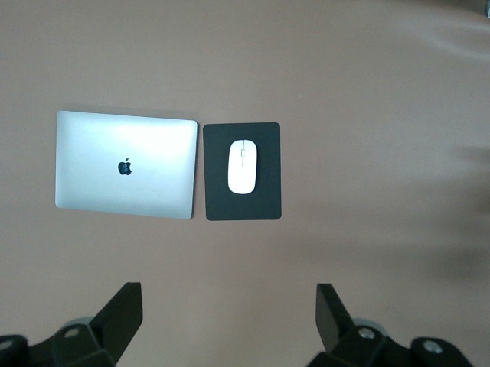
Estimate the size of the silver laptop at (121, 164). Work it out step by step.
Real span ≈ 30.9 cm
Edges: (56, 159), (194, 170)
Span in the image = √((194 − 56)² + (170 − 159)²) = 138 px
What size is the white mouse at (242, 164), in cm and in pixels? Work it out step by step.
Real span ≈ 11.3 cm
Edges: (242, 140), (242, 193)
Span in the image = 193 − 140 = 53 px
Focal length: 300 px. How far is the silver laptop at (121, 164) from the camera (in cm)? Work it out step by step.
Depth = focal length × real span / span in the image = 300 × 30.9 / 138 = 67.2 cm
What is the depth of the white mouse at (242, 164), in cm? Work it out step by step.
Depth = focal length × real span / span in the image = 300 × 11.3 / 53 = 64.0 cm
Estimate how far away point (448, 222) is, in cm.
64.0
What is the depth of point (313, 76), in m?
0.621
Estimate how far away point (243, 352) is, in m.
0.678
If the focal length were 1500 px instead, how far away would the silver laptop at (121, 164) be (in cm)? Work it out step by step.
Depth = focal length × real span / span in the image = 1500 × 30.9 / 138 = 335.9 cm
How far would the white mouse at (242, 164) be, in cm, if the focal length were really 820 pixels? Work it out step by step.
Depth = focal length × real span / span in the image = 820 × 11.3 / 53 = 174.8 cm
